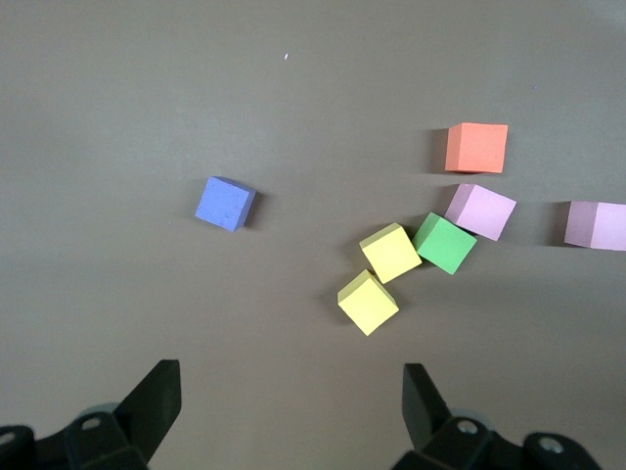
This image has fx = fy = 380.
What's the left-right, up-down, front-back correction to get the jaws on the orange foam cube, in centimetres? Right by 22.3 cm; up by 15.5 cm; forward by 35.2 cm.
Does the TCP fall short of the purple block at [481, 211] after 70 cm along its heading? No.
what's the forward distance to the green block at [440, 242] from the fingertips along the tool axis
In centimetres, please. 36.2 cm.
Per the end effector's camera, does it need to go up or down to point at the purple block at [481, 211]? Up.
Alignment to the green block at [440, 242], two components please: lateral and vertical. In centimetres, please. Right by 18.1 cm; up by 2.6 cm.
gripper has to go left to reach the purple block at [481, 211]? No.
